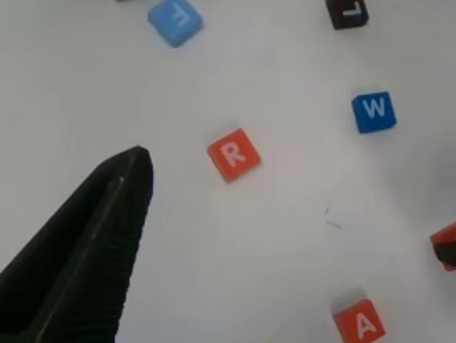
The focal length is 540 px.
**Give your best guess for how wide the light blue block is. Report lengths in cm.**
3.4 cm

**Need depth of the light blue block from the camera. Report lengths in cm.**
41.2 cm

